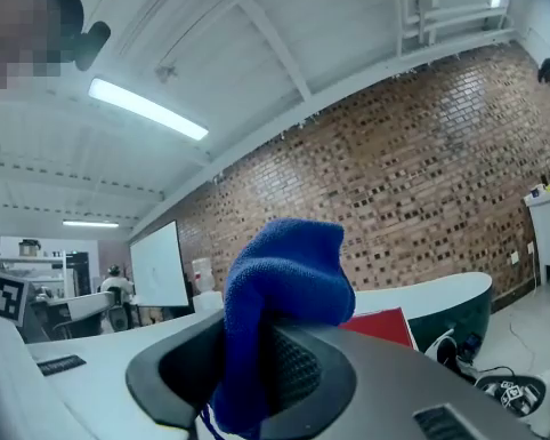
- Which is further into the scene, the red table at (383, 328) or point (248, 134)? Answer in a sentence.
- Comparing point (248, 134) and the red table at (383, 328), the more distant object is point (248, 134).
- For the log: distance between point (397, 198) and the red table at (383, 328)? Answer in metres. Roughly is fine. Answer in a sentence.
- Measured in 3D, the distance from point (397, 198) to the red table at (383, 328) is 1.34 m.
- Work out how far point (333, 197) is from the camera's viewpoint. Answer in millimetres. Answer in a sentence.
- In camera coordinates, point (333, 197) has a depth of 1801 mm.
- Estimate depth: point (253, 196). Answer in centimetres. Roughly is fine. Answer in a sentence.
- The distance from the camera to point (253, 196) is 225 cm.
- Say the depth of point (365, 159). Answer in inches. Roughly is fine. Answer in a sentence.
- Point (365, 159) lies at roughly 67 in from the camera.
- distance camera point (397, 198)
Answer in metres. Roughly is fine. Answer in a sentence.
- The camera sees point (397, 198) at a depth of 1.53 m.
